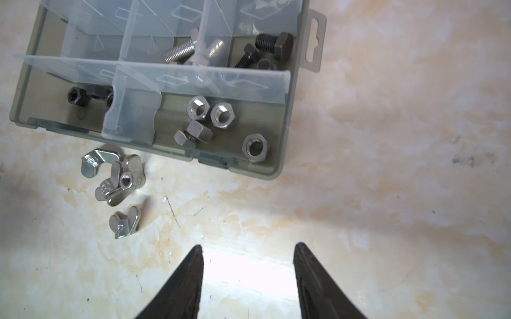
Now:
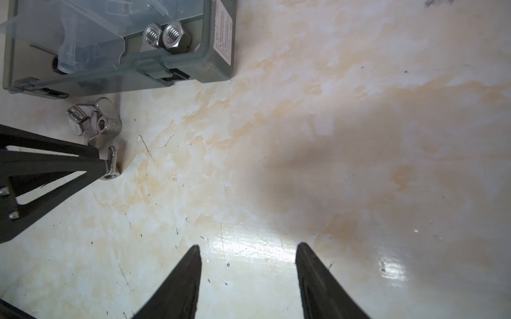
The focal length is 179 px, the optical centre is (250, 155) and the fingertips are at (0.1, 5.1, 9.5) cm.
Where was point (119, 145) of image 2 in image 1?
[140, 201]
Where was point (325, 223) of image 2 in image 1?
out of view
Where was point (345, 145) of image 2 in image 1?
[378, 261]
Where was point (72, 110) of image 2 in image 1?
[91, 156]
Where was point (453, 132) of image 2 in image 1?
[467, 273]
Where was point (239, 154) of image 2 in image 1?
[276, 244]
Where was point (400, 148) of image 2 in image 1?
[425, 276]
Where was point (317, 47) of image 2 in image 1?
[360, 166]
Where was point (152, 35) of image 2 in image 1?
[199, 109]
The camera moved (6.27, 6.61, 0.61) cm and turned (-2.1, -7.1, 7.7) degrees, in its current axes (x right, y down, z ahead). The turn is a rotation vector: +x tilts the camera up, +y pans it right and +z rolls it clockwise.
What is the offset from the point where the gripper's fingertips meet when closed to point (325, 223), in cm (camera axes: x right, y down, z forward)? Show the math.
Same point in image 1: out of view, so can't triangulate
Depth by eye ≈ 13.0 cm
Right of the camera ≈ 5.5 cm
Down from the camera ≈ 4.6 cm
From the fingertips = (right, down, depth) − fingertips = (5.5, 4.6, 13.0) − (0.1, 5.1, 9.5) = (5.4, -0.5, 3.5) cm
If I closed now, would that point be between the fingertips? no
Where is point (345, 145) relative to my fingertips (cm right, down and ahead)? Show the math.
Same point in image 1: (378, 261)
Lens distortion: small, but non-square pixels can throw off triangulation
Depth by eye ≈ 12.7 cm
Right of the camera = (x − centre x) × depth / focal length = (345 − 250) × 12.7 / 179 = 6.7 cm
Down from the camera = (y − centre y) × depth / focal length = (145 − 155) × 12.7 / 179 = -0.7 cm
From the fingertips = (right, down, depth) − fingertips = (6.7, -0.7, 12.7) − (0.1, 5.1, 9.5) = (6.6, -5.8, 3.2) cm
If I closed now, would that point be between the fingertips? no
